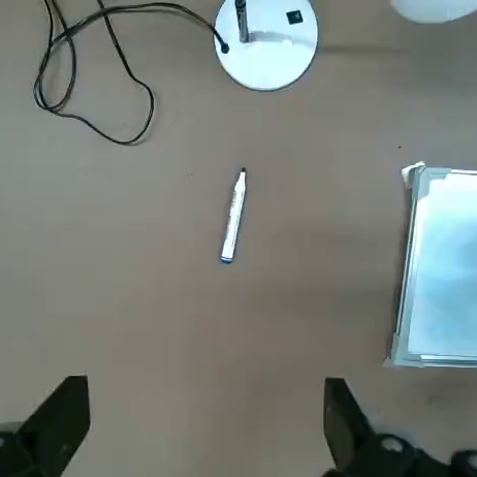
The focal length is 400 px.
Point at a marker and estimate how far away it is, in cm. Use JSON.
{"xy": [241, 186], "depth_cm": 56.4}
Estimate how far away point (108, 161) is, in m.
0.562
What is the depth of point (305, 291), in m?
0.594
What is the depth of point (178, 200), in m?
0.572
